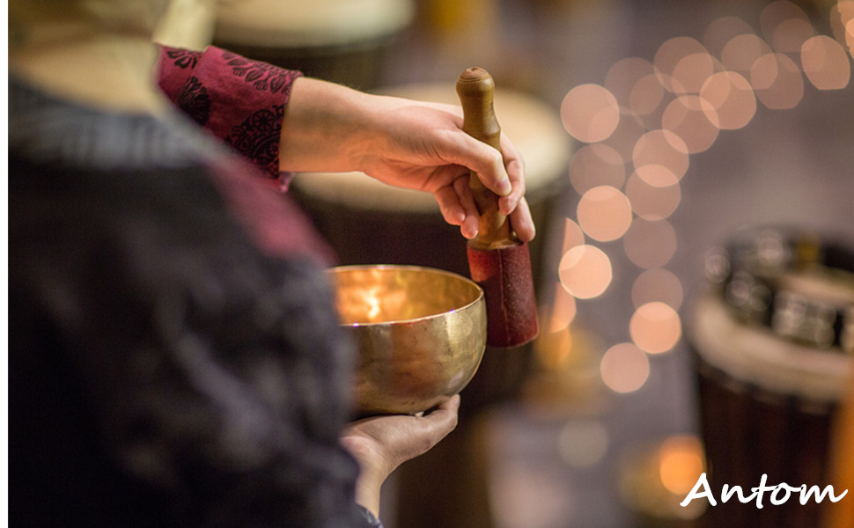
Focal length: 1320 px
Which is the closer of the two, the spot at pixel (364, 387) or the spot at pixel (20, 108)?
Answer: the spot at pixel (20, 108)
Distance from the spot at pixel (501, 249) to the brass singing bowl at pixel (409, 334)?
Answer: 101 millimetres
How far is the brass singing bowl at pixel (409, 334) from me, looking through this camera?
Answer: 862 millimetres
